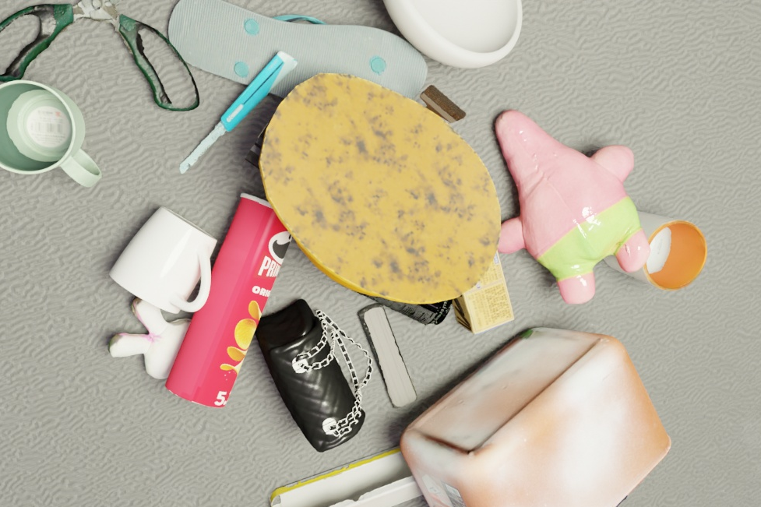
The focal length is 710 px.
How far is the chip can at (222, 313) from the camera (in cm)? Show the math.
Opposite edges: (271, 206), (192, 402)
True size across the view ≈ 22.6 cm
Size in the image = √((271 − 192)² + (402 − 206)²) = 211 px
Depth = focal length × true size ÷ size in the image = 710 × 22.6 ÷ 211 = 76.0 cm
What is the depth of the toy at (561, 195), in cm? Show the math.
Opposite edges: (501, 113), (642, 267)
True size across the view ≈ 24.3 cm
Size in the image = √((642 − 501)² + (267 − 113)²) = 209 px
Depth = focal length × true size ÷ size in the image = 710 × 24.3 ÷ 209 = 82.6 cm
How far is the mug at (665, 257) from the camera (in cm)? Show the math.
Opposite edges: (609, 256), (685, 286)
True size across the view ≈ 9.9 cm
Size in the image = √((685 − 609)² + (286 − 256)²) = 82 px
Depth = focal length × true size ÷ size in the image = 710 × 9.9 ÷ 82 = 85.7 cm
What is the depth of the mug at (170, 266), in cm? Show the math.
Opposite edges: (127, 244), (208, 295)
True size across the view ≈ 10.0 cm
Size in the image = √((208 − 127)² + (295 − 244)²) = 96 px
Depth = focal length × true size ÷ size in the image = 710 × 10.0 ÷ 96 = 74.0 cm
